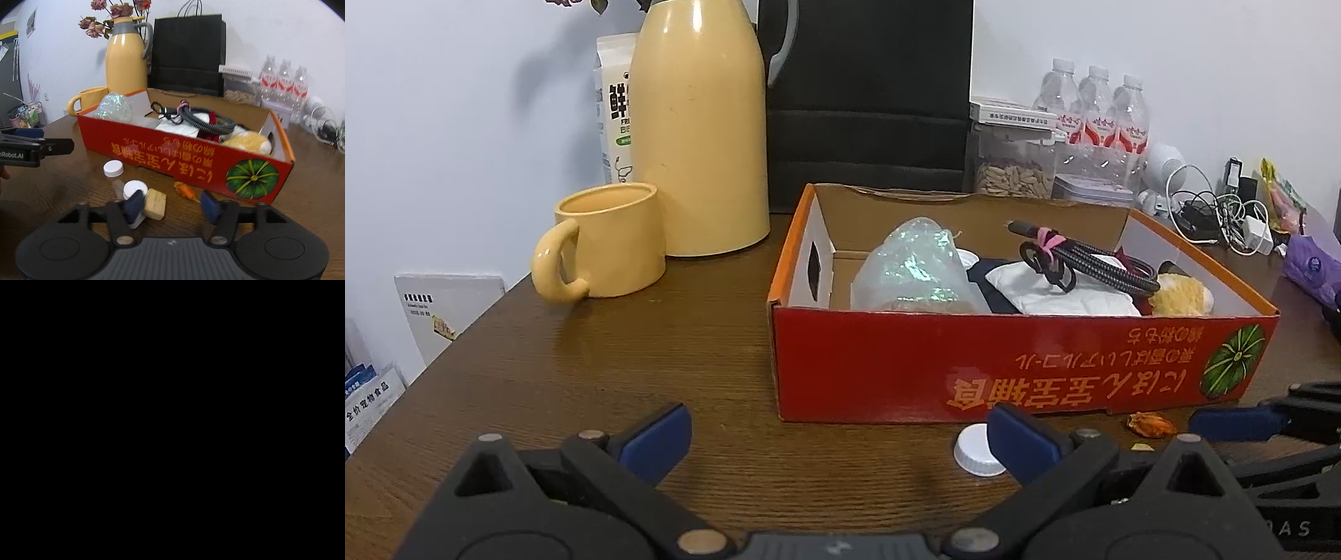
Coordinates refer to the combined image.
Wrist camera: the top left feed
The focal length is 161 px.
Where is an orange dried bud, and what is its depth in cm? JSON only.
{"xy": [184, 190], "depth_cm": 18.5}
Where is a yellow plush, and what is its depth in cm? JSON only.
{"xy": [247, 142], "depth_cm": 19.6}
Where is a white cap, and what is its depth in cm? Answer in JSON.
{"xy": [113, 168], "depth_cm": 21.6}
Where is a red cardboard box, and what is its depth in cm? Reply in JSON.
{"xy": [173, 146], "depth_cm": 18.3}
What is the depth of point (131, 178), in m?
0.215
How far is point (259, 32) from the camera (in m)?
0.382
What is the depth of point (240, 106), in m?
0.330
